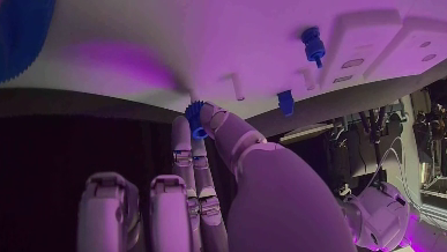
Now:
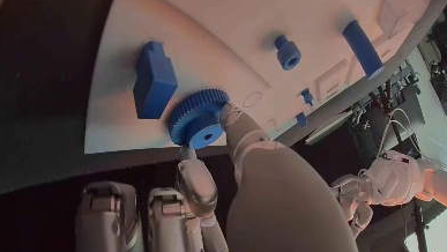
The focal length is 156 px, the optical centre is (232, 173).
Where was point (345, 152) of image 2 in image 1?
[316, 162]
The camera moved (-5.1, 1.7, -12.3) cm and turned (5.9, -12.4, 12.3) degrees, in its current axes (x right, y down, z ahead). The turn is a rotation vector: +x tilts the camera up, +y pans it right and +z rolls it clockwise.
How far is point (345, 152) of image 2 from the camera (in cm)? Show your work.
Same point in image 1: (316, 162)
Lens distortion: too large to triangulate
Depth ≈ 206.0 cm
